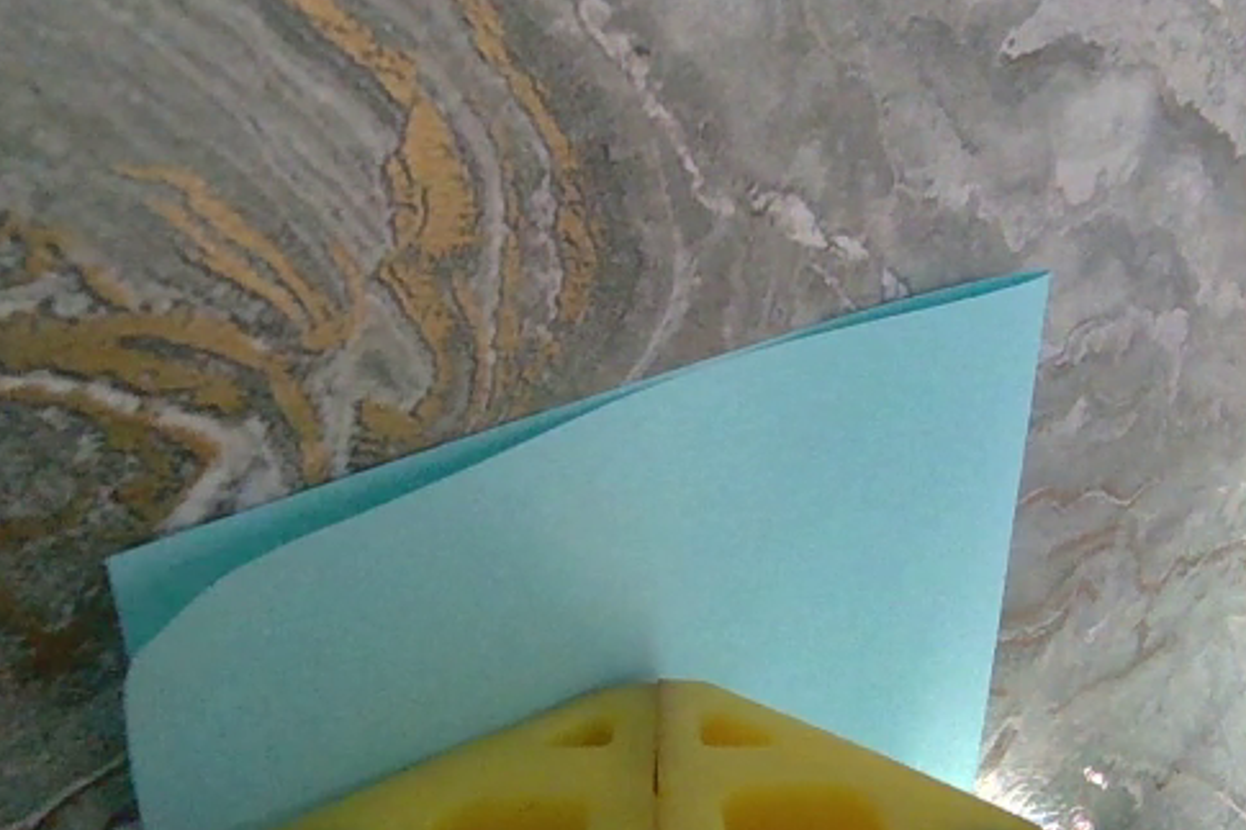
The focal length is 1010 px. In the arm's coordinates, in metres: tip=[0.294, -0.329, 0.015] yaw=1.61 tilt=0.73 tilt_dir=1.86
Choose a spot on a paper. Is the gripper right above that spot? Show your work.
Paper: pixel (772, 520)
Going straight down, the gripper lands at: (642, 735)
Error right in the picture ≈ 0.016 m
Error up in the picture ≈ 0.017 m
Picture right, in the arm's axes = (cos(yaw), sin(yaw)) = (cos(1.61), sin(1.61)) = (-0.039, 0.999)
Picture up, in the arm's axes = (-sin(yaw), cos(yaw)) = (-0.999, -0.039)
Move = error right * picture right + error up * picture up = 0.016 * (-0.039, 0.999) + 0.017 * (-0.999, -0.039) = (-0.018, 0.015) m
Target = tip + move = (0.294, -0.329) + (-0.018, 0.015) = (0.276, -0.314) m
Length of the move = sqrt((-0.018)^2 + 0.015^2) = 0.023 m
Lined up (within 0.02 m)? 0.023 >= 0.02, so no
